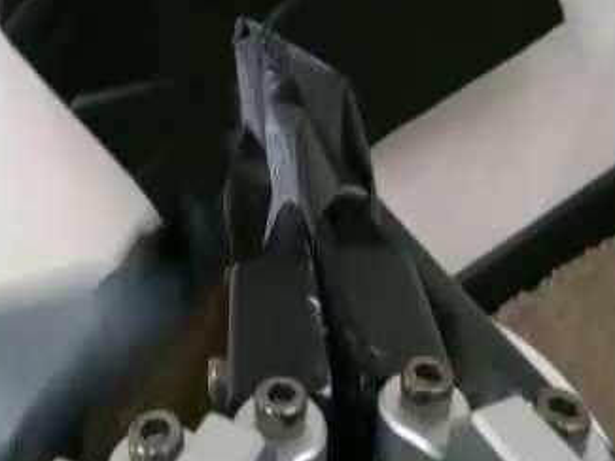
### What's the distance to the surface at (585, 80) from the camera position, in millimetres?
approximately 513 millimetres

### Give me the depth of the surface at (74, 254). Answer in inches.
approximately 21.4 inches

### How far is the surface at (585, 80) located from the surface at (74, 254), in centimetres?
approximately 44.7 centimetres

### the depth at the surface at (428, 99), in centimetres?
approximately 47.6 centimetres

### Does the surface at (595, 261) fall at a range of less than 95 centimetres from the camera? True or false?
true

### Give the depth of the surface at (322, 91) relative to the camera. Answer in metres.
approximately 0.150 metres

